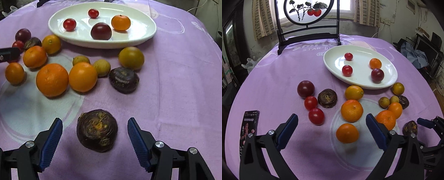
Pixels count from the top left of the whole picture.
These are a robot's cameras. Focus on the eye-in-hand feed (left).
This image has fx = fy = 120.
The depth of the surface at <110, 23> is 28.5 centimetres.
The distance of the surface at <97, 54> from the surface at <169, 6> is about 52.6 centimetres.
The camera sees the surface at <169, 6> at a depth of 45.5 centimetres.
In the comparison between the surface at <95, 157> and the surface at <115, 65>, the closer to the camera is the surface at <95, 157>.
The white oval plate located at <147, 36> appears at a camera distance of 21.3 centimetres.
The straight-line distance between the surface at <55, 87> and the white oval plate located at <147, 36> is 18.4 centimetres.
